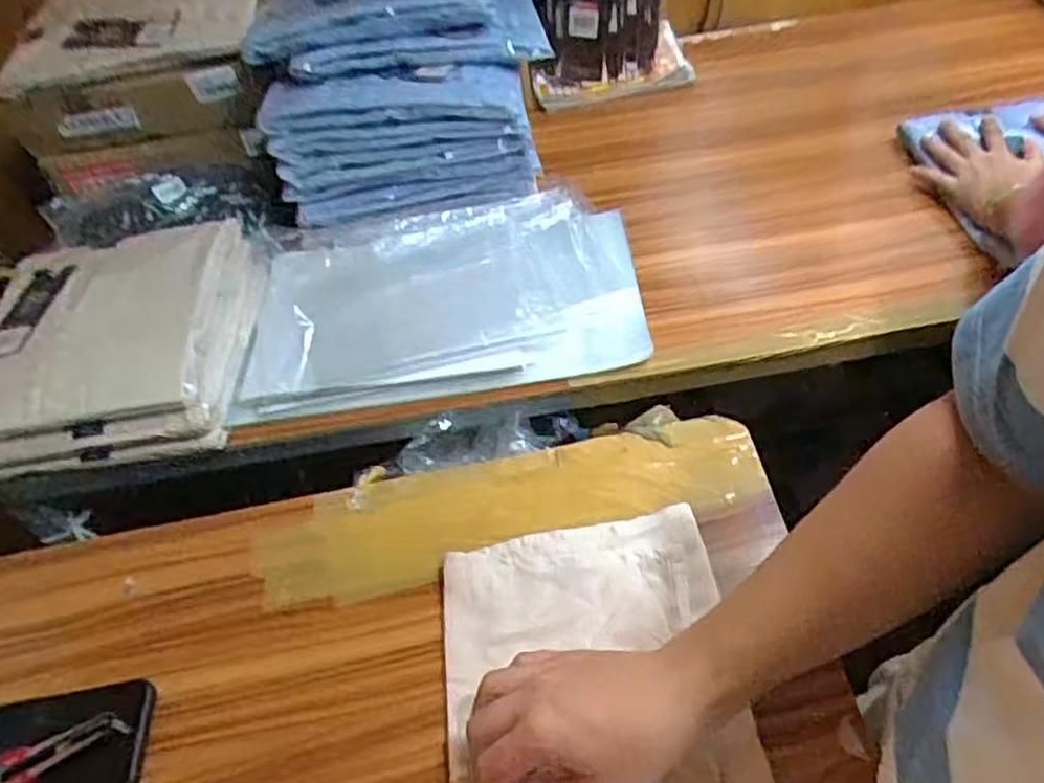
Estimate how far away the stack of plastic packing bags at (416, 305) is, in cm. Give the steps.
Opposite edges: (231, 403), (648, 326)
True span ~ 41.4 cm
Apparent span = sqrt((648 - 231)**2 + (403 - 326)**2) = 424 px
Focal length ~ 780 px
Distance = focal length * true span / apparent span = 780 * 41.4 / 424 = 76.2 cm
